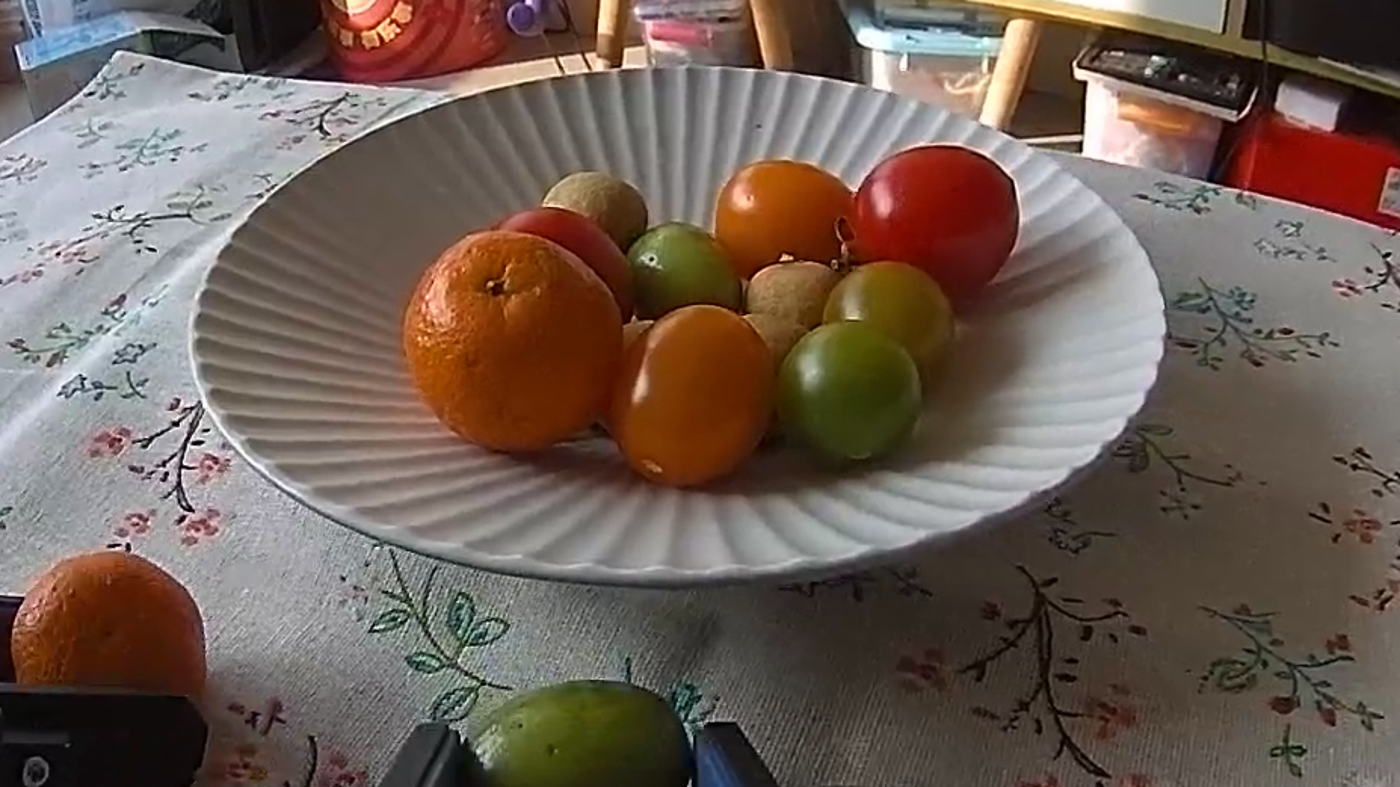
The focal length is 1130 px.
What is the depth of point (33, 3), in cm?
138.1
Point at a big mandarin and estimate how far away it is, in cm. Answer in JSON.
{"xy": [511, 339], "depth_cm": 19.6}
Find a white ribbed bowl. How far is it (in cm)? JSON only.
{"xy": [293, 331], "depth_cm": 23.3}
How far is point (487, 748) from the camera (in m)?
0.13
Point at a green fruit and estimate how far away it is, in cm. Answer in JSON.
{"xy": [586, 768], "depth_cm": 13.0}
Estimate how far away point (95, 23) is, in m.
1.36
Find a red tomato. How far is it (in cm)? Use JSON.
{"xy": [940, 209], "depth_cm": 22.2}
